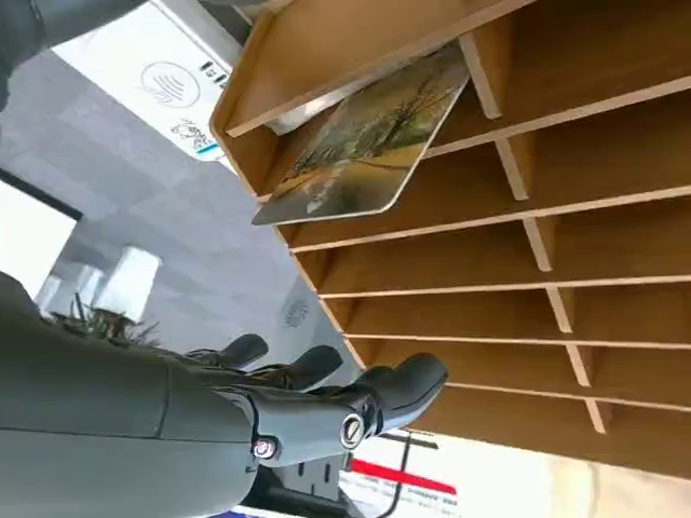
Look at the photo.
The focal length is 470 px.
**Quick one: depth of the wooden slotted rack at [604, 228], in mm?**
~138mm

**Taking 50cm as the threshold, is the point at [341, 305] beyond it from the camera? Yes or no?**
no

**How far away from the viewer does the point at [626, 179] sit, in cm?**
~11.6cm

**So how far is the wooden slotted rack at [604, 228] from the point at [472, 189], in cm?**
~3.7cm

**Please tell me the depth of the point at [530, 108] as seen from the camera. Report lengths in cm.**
~11.6cm

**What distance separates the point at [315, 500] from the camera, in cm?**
~116.2cm

